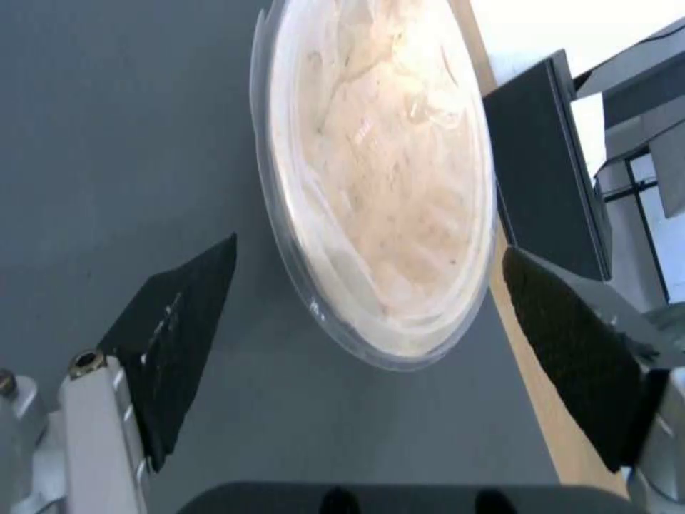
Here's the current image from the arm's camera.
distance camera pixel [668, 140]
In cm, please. Roughly 135.3 cm
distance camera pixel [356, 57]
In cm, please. Roughly 20.5 cm
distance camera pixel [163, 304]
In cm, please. Roughly 8.8 cm
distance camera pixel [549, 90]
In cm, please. Roughly 35.9 cm
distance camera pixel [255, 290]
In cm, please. Roughly 17.2 cm
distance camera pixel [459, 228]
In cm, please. Roughly 21.0 cm
